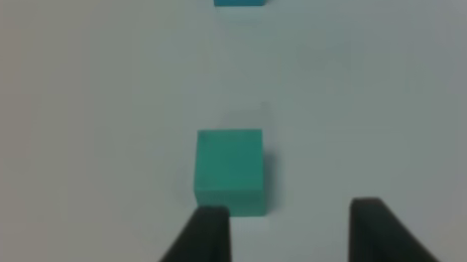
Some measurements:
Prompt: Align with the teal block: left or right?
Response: left

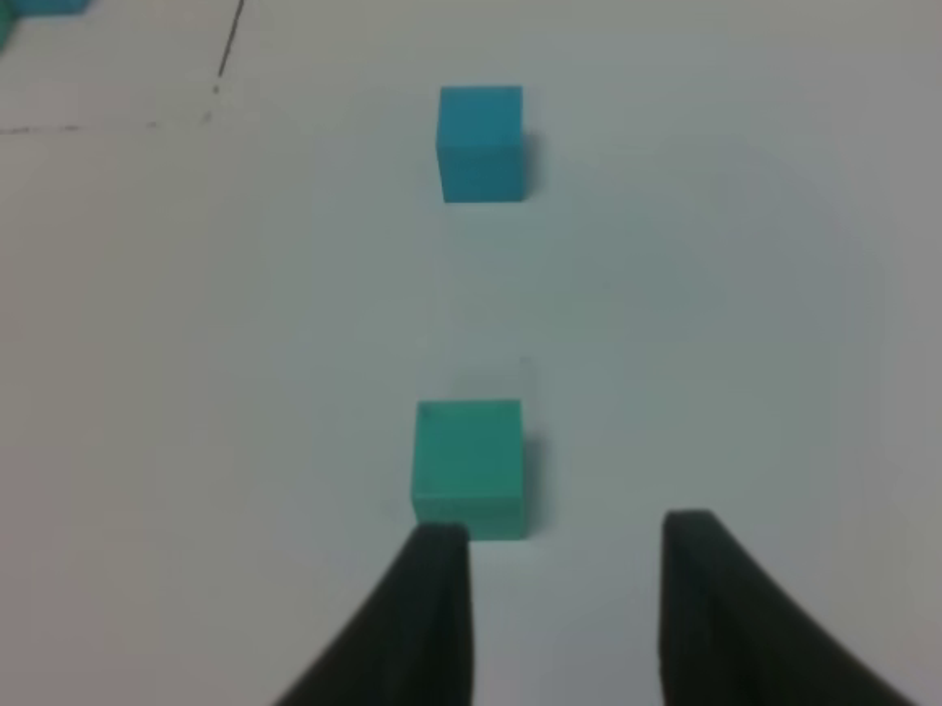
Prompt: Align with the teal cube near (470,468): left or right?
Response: left

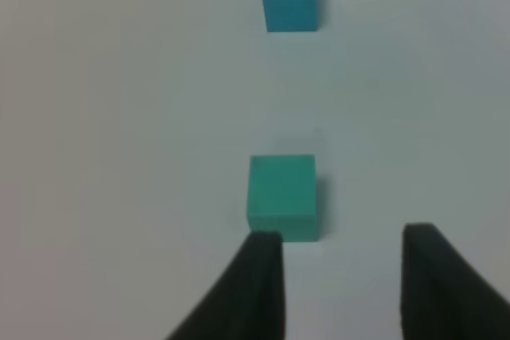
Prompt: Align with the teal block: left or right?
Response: left

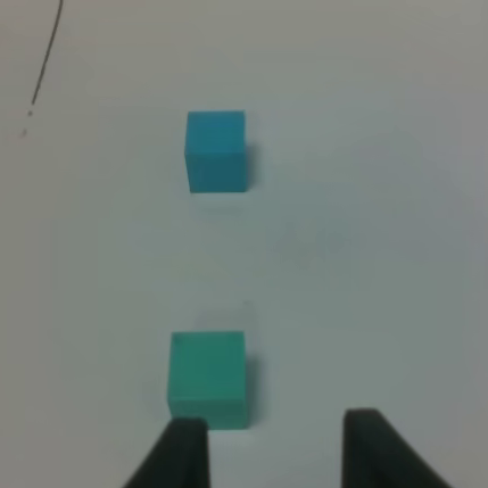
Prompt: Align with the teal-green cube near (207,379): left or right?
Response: left

